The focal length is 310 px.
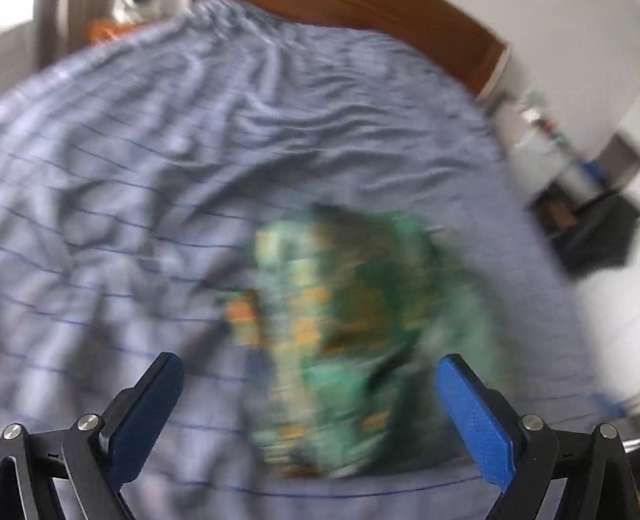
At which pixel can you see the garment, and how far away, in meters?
[350, 348], 0.187 meters

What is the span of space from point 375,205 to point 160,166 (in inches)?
13.13

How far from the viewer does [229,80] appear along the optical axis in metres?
0.62

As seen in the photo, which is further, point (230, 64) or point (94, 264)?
point (230, 64)

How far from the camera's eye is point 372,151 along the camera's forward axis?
0.60 m

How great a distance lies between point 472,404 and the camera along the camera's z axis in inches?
3.12

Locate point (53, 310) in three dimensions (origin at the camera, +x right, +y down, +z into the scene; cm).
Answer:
(-23.6, 4.4, 20.1)

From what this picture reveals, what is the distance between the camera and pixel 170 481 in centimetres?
17.2

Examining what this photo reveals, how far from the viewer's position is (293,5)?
3.915 ft

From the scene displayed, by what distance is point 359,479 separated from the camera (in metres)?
0.22

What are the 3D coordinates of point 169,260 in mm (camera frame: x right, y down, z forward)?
(-149, 0, 286)

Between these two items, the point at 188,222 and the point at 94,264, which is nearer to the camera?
the point at 94,264

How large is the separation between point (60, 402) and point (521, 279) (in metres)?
0.72

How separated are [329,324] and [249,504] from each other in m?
0.15

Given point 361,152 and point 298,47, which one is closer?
point 361,152

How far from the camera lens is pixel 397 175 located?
0.60 m

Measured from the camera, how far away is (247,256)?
33.4 centimetres

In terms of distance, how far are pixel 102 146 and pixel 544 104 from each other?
239.1 centimetres
